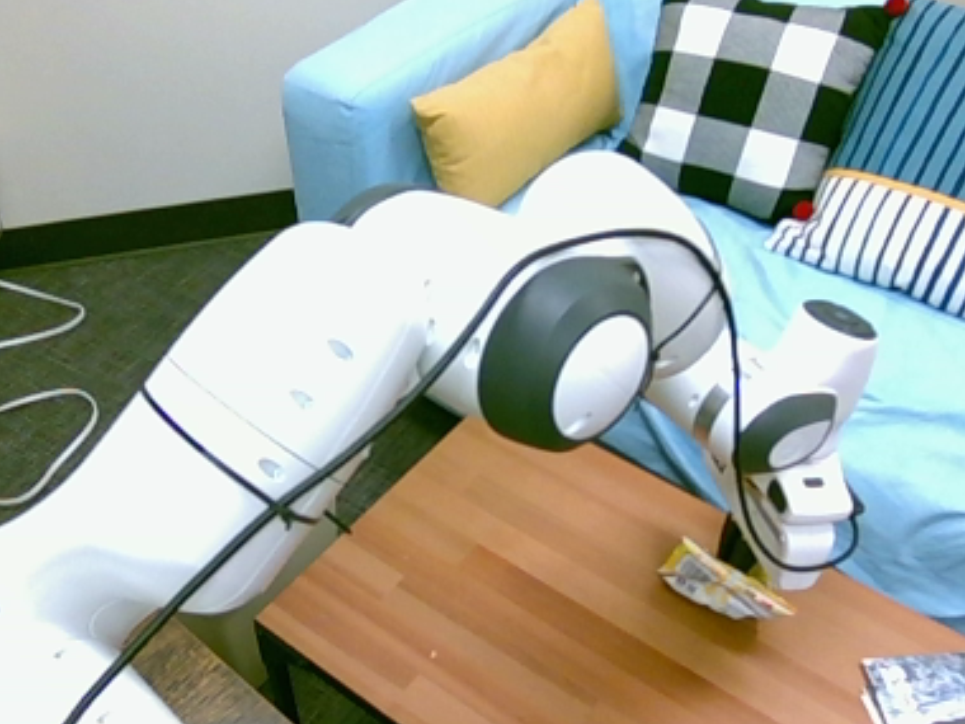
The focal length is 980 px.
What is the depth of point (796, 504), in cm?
88.8
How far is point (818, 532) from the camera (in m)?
0.901
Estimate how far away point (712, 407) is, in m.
0.831
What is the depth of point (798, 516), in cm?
88.7
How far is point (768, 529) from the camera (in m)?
0.950
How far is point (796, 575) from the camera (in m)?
0.920
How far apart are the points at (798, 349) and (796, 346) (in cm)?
0.3
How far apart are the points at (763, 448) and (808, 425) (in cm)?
4.1
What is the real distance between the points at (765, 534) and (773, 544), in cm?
1.6
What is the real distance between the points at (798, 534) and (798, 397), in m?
0.155
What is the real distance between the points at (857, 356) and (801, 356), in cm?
5.1
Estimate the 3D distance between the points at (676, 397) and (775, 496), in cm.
14.5
